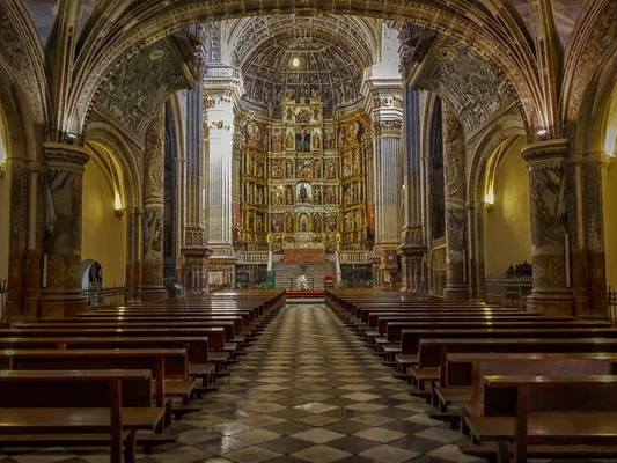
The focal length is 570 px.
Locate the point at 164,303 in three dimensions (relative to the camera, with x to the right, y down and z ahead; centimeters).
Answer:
(-322, 162, 1285)

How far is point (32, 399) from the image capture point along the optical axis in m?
3.39

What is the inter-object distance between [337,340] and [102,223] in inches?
372

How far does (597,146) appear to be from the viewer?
10261mm

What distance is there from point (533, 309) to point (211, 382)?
22.1 feet

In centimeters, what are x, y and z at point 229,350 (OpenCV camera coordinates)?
(-95, 143, 693)

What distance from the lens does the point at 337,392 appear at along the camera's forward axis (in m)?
5.88

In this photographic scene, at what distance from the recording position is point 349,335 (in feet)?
38.5

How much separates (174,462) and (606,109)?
372 inches

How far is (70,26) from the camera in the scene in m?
11.0

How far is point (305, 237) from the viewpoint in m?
41.0

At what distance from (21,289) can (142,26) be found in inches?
236

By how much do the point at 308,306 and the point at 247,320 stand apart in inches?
559

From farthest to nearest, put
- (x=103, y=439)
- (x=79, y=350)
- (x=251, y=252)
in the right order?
(x=251, y=252)
(x=79, y=350)
(x=103, y=439)

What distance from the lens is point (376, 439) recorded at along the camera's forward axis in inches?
166

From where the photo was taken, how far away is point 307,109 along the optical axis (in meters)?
41.2

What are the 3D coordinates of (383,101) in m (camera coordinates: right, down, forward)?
(4.33, -7.49, 32.96)

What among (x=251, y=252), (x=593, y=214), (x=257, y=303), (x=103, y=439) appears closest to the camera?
(x=103, y=439)

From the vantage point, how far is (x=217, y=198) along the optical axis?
3257 centimetres

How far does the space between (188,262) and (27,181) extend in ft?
36.7

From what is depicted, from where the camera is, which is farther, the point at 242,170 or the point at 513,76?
the point at 242,170

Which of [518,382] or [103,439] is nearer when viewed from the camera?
[518,382]

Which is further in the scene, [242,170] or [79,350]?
[242,170]
